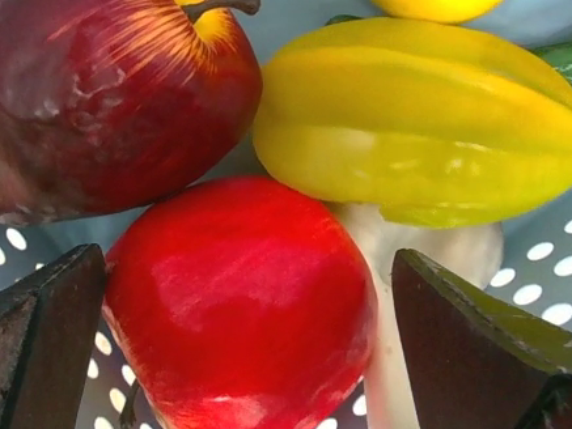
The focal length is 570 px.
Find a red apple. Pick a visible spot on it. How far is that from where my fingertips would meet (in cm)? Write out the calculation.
Where the fingertips would meet: pixel (244, 264), depth: about 14.9 cm
Red apple: pixel (241, 302), depth: about 12.9 cm
Forward = object depth - fingertip depth = 12.9 - 14.9 = -2.0 cm
Right of the fingertips: about -0.1 cm
Down from the fingertips: about 0.6 cm
Total distance = sqrt(forward^2 + right^2 + down^2) = sqrt((-2.0)^2 + (-0.1)^2 + 0.6^2) = 2.1 cm
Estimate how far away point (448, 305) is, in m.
0.11
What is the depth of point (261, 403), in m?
0.13
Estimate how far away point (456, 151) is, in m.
0.14
